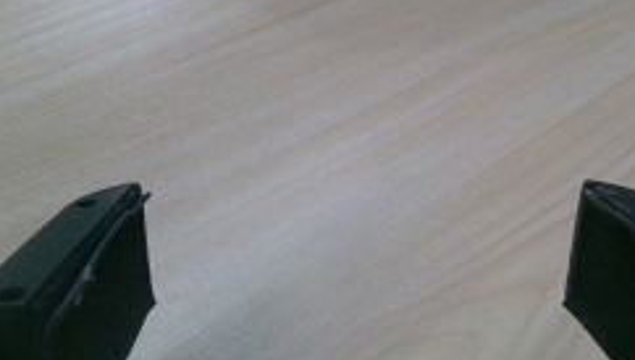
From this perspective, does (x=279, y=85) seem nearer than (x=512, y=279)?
No

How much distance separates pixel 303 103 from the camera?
18.3 cm

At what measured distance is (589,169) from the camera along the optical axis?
0.631ft

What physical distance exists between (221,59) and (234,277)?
0.08 meters

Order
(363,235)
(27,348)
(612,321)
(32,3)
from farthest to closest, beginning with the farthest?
1. (32,3)
2. (363,235)
3. (612,321)
4. (27,348)

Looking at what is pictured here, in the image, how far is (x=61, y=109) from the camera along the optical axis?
0.543ft

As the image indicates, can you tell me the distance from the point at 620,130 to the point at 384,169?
3.66 inches

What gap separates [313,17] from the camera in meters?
0.20

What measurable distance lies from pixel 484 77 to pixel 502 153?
3.2 cm

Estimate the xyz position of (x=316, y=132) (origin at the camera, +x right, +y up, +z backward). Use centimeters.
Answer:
(0.0, 1.5, -17.9)

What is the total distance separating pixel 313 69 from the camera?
0.19 meters

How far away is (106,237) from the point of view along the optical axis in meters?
0.08

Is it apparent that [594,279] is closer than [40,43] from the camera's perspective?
Yes

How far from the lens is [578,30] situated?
229 millimetres

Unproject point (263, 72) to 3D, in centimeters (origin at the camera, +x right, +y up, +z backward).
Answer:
(-1.8, 3.5, -18.7)

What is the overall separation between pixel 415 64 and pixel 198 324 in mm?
117

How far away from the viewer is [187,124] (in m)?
0.17

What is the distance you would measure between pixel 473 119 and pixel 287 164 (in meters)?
0.07

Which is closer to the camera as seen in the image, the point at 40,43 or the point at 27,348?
the point at 27,348

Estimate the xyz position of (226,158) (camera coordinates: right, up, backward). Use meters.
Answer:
(-0.027, 0.006, -0.168)

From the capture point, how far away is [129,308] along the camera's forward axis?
0.09m

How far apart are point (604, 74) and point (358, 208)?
4.73 inches

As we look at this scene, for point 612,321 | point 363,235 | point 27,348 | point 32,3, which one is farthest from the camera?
point 32,3
